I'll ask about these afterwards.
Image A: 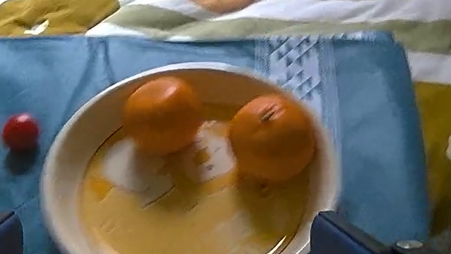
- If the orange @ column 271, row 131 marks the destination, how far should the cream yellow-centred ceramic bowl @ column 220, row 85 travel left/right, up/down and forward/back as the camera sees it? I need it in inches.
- 1.0 inches right, 1.3 inches down, 3.1 inches back
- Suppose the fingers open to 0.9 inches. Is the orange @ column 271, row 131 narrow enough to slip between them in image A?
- Nope
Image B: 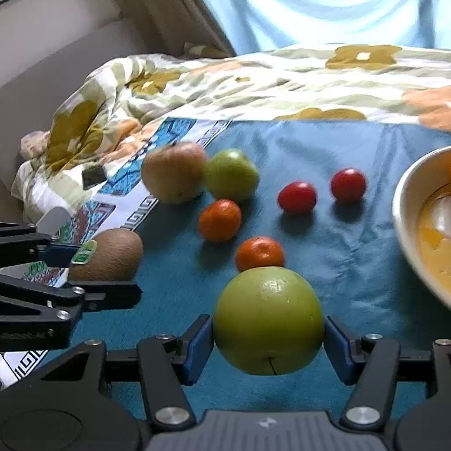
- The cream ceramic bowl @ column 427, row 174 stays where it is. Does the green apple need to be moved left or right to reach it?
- Right
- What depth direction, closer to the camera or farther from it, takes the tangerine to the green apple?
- Closer
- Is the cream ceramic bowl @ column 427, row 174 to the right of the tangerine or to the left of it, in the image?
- Right
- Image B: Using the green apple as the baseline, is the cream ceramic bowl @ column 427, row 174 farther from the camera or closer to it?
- Farther
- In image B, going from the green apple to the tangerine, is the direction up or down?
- Up
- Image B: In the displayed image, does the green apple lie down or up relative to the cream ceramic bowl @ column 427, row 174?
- Down
